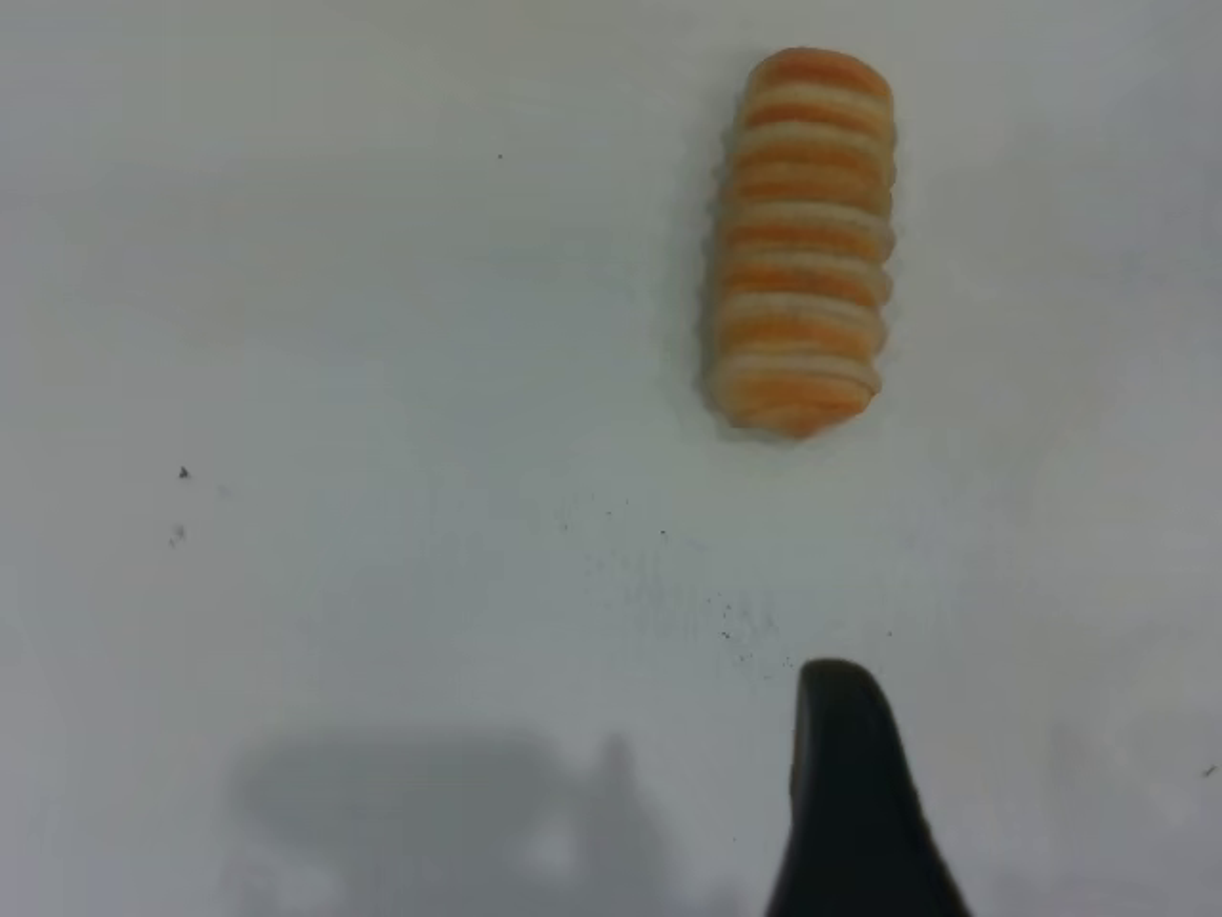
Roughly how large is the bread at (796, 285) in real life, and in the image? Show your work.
Real span ≈ 14.5 cm
Endpoints: (783, 436), (818, 49)
Span in the image = √((818 - 783)² + (436 - 49)²) = 389 px
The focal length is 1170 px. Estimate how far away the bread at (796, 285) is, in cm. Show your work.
Depth = focal length · real span / span in the image = 1170 · 14.5 / 389 = 43.6 cm
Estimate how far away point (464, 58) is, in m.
0.447
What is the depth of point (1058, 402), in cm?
44.3
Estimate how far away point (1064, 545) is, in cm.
42.8
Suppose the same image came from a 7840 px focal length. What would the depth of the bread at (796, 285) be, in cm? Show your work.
Depth = focal length · real span / span in the image = 7840 · 14.5 / 389 = 292.2 cm
